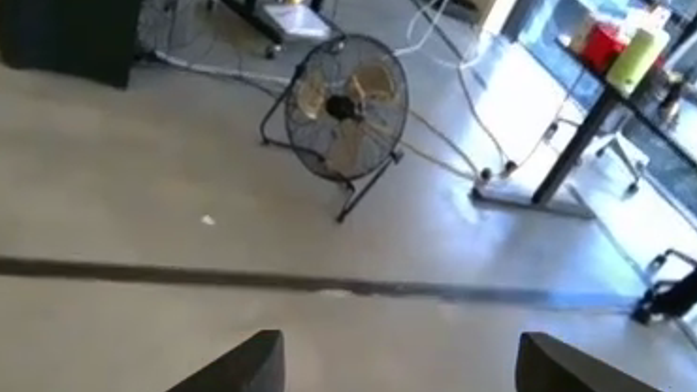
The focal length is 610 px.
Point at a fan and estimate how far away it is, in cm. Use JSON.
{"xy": [343, 100], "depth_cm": 228.0}
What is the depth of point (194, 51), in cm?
285.5
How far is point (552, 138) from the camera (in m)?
3.592
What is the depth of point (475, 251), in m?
2.516
